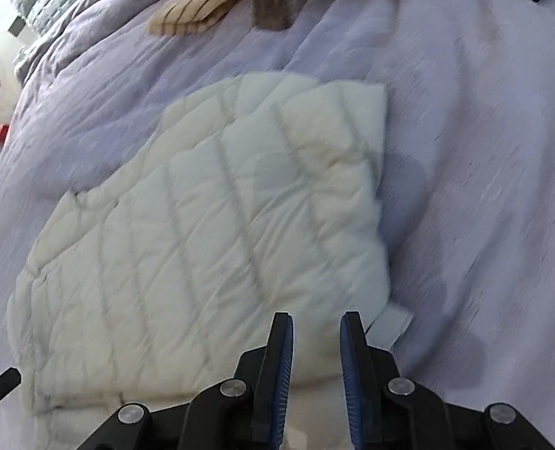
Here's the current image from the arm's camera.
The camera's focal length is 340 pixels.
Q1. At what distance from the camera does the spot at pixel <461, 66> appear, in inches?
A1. 7.4 in

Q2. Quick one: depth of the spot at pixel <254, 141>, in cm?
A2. 19.7 cm

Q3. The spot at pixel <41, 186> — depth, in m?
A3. 0.494 m

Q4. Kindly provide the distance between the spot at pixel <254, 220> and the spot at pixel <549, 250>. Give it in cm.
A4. 15.1 cm

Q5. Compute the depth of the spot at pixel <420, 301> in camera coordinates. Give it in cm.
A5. 14.6 cm

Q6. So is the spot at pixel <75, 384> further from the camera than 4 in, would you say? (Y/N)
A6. Y

